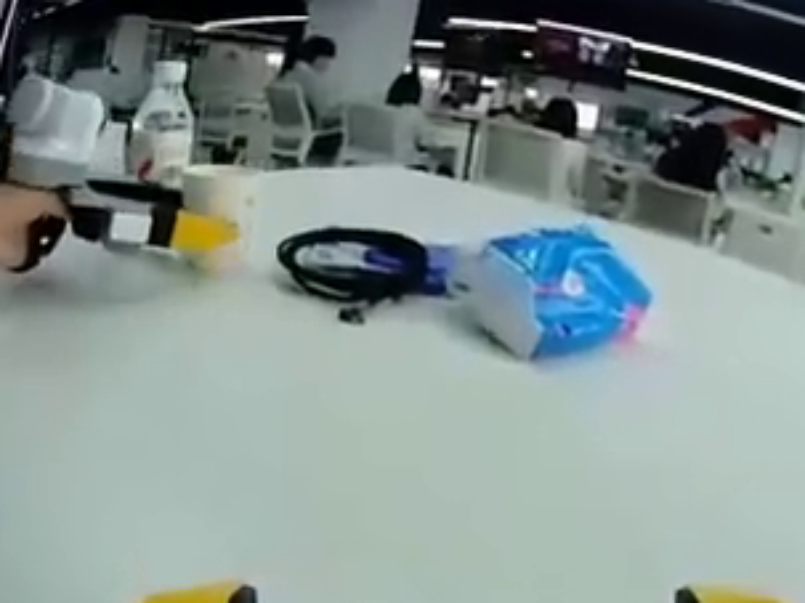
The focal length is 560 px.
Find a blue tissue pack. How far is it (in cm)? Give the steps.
Location: (553, 293)
Edges: (544, 230), (571, 353)
Size in the image = √((571 − 544)² + (353 − 230)²) = 126 px
Physical size ≈ 9.8 cm
Distance from the camera = focal length × physical size / size in the image = 560 × 9.8 / 126 = 43.6 cm
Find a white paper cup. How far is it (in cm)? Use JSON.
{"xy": [219, 189], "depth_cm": 42.0}
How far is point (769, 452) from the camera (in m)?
0.33
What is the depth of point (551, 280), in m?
0.41
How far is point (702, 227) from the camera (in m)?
2.68
